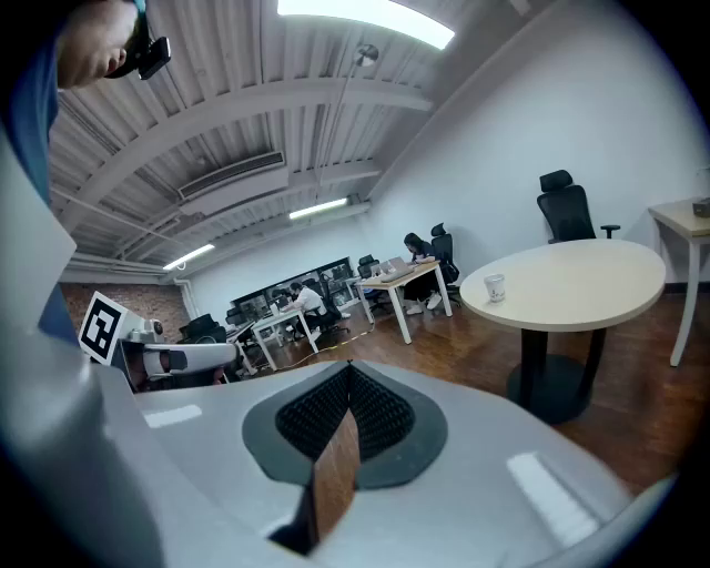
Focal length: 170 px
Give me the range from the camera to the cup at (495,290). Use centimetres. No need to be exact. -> 46 centimetres.
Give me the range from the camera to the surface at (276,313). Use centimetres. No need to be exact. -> 217 centimetres.
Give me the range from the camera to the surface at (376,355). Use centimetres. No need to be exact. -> 167 centimetres.
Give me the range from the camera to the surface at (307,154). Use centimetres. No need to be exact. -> 203 centimetres.
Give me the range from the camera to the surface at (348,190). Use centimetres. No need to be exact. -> 362 centimetres.
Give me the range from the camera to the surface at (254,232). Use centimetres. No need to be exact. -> 336 centimetres.
